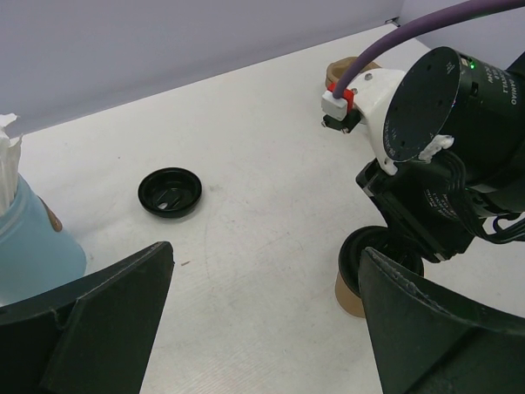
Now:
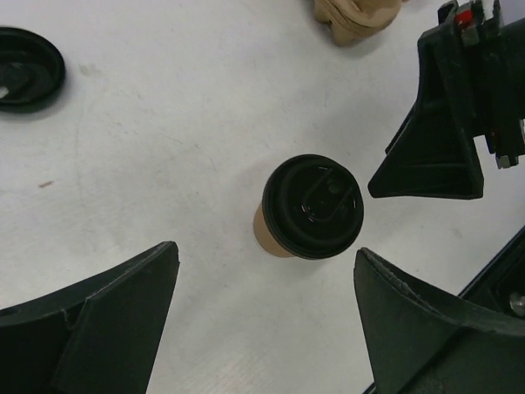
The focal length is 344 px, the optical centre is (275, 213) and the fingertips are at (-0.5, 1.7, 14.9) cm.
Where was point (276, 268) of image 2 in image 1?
[357, 327]
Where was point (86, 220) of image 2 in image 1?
[210, 288]
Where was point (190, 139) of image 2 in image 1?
[283, 229]
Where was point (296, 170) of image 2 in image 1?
[361, 236]
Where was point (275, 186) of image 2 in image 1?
[347, 251]
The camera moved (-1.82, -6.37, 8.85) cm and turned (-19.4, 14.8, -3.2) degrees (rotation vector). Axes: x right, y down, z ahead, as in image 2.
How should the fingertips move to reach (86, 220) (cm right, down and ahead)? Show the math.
In image 1: (210, 288)
Lens distortion: small
Corrected for the turn = (210, 288) rotated by (19.4, -14.8, 3.2) degrees = (111, 164)
Parallax in y = 164 - 220 = -56 px
Pixels from centre = 164 - 213 = -49 px
Depth = (focal length * move down - pixels from centre * move ahead) / parallax = (344 * (-6.37) - (-49) * 8.85) / (-56) = (-2191.28 - (-433.65)) / (-56) = -1757.63 / (-56) = 31.4 cm
Right of the camera: about -17.5 cm
Down from the camera: about 0.6 cm
Offset = (right, down, depth) - fingertips = (-17.5, 0.6, 31.4) - (-0.5, 1.7, 14.9) = (-17.0, -1.1, 16.5) cm
Between the fingers? no
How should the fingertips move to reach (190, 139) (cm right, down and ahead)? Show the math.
In image 1: (283, 229)
Lens distortion: small
Corrected for the turn = (283, 229) rotated by (19.4, -14.8, 3.2) degrees = (193, 105)
Parallax in y = 105 - 139 = -34 px
Pixels from centre = 105 - 213 = -108 px
Depth = (focal length * move down - pixels from centre * move ahead) / parallax = (344 * (-6.37) - (-108) * 8.85) / (-34) = (-2191.28 - (-955.8)) / (-34) = -1235.48 / (-34) = 36.3 cm
Right of the camera: about -9.1 cm
Down from the camera: about -7.7 cm
Offset = (right, down, depth) - fingertips = (-9.1, -7.7, 36.3) - (-0.5, 1.7, 14.9) = (-8.6, -9.4, 21.4) cm
Between the fingers? no
